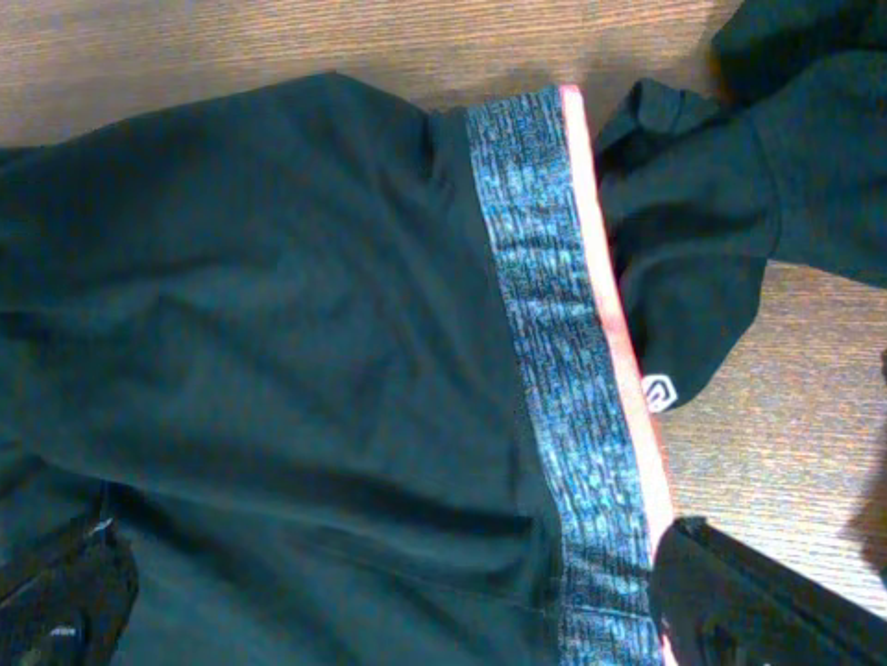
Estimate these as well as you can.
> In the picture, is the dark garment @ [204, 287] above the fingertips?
yes
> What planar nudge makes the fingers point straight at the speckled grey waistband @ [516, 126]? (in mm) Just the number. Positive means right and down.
(48, -47)
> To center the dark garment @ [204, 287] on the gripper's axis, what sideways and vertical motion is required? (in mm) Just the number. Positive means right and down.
(-92, 31)
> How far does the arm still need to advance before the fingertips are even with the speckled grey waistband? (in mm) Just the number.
174
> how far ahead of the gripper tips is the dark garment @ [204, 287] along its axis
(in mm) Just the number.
203
